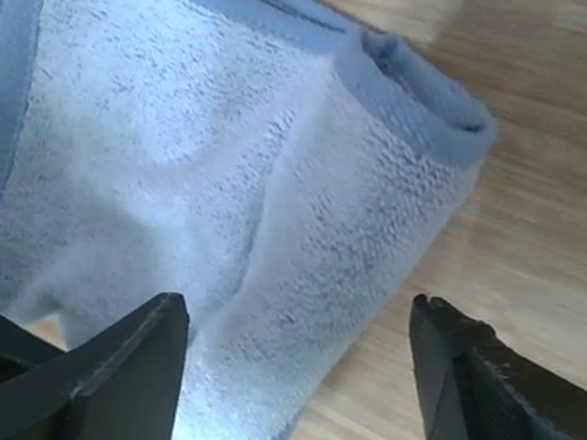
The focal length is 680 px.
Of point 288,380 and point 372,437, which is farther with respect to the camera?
point 372,437

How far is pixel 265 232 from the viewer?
16.3 cm

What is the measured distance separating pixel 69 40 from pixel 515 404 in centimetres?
17.5

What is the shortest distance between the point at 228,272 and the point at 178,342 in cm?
5.7

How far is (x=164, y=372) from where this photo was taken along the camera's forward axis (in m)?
0.128

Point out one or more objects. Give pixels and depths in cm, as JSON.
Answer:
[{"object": "grey-blue towel", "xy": [207, 234], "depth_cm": 19.7}]

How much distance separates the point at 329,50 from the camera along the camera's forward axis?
6.48 inches

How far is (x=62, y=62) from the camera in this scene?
21.2cm

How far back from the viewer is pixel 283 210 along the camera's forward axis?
157 mm

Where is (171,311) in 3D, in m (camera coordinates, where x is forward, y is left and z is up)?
(0.135, 0.024, -0.018)

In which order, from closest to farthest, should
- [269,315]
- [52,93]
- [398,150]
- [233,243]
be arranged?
[398,150]
[269,315]
[233,243]
[52,93]

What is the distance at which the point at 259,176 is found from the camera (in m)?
0.181

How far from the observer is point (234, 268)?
194 mm

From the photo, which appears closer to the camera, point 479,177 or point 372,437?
point 479,177

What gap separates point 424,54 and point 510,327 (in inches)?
2.84

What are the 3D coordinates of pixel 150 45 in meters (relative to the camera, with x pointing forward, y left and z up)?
(0.194, 0.041, 0.050)

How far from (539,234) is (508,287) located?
1.7 centimetres

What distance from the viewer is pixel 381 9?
0.160 m
